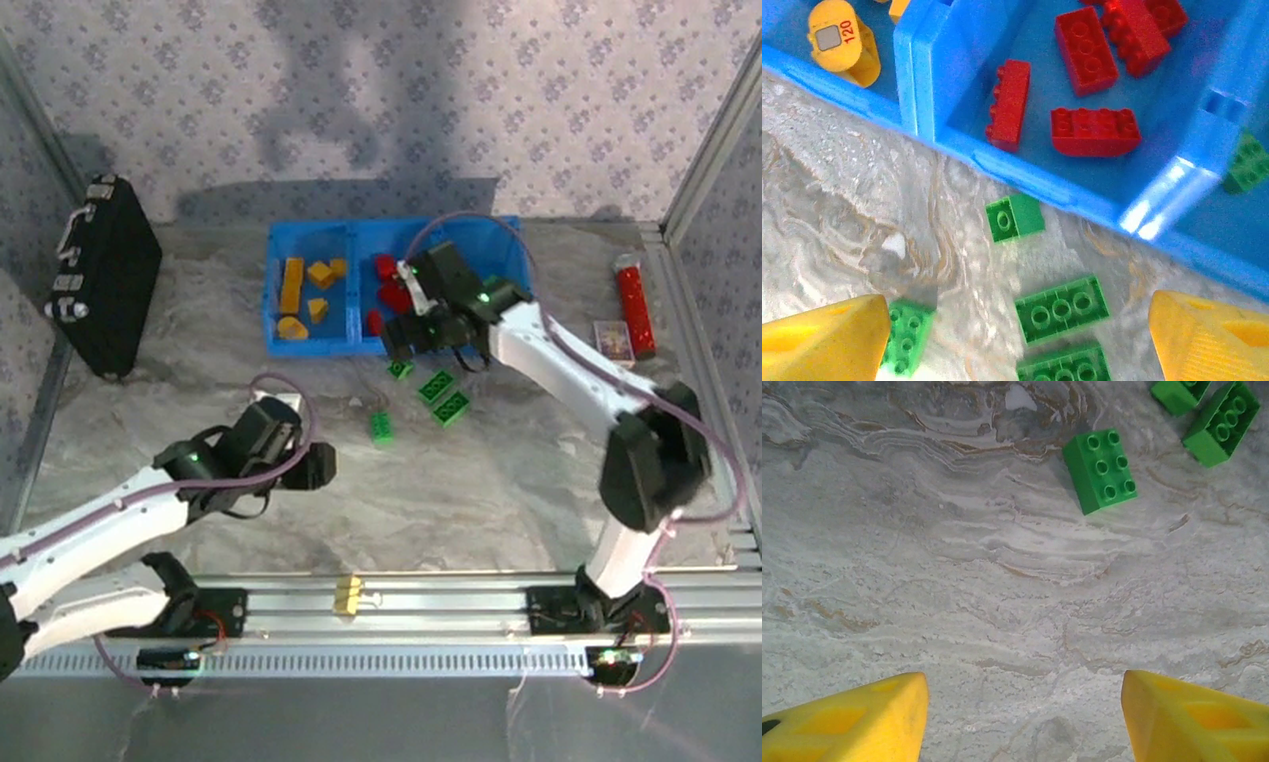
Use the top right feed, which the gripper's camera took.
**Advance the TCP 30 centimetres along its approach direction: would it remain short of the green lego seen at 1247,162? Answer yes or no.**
no

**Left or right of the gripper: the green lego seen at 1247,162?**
right

